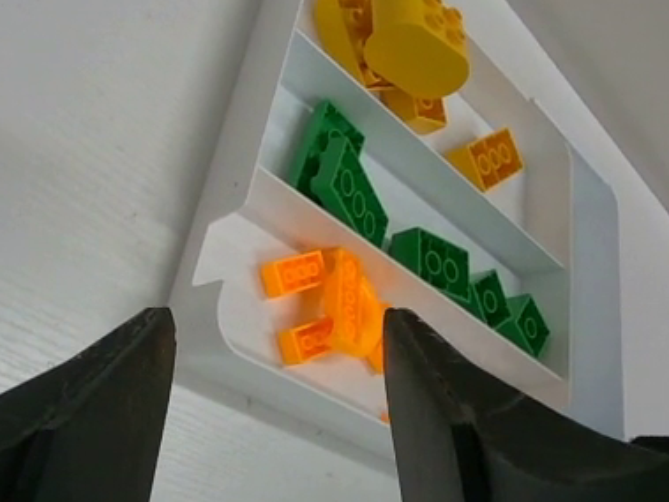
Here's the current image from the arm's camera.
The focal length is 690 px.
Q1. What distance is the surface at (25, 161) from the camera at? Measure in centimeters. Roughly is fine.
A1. 24

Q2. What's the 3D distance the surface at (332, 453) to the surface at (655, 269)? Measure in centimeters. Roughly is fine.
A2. 52

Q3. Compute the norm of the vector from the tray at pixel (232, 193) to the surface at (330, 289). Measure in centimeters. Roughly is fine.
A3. 7

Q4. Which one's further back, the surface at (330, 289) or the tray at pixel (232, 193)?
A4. surface at (330, 289)

